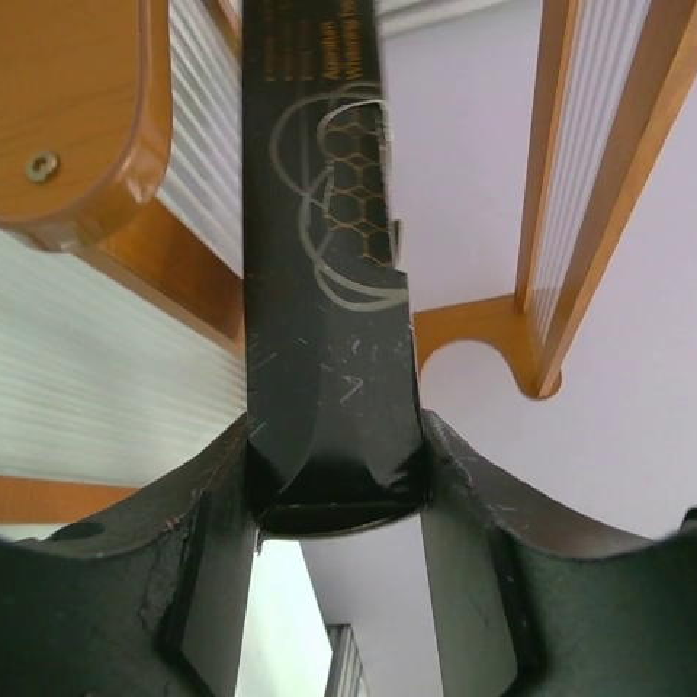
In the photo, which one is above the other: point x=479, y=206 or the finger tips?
point x=479, y=206
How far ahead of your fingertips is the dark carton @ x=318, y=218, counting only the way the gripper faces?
2.0cm
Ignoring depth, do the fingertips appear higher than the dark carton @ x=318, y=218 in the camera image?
no
